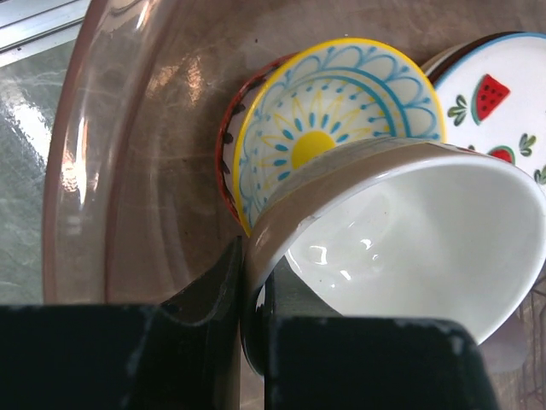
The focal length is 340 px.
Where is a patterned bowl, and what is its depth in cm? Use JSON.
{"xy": [347, 90], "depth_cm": 18.9}
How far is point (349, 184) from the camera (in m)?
0.09
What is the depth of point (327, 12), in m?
0.24
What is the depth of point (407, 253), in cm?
17.0
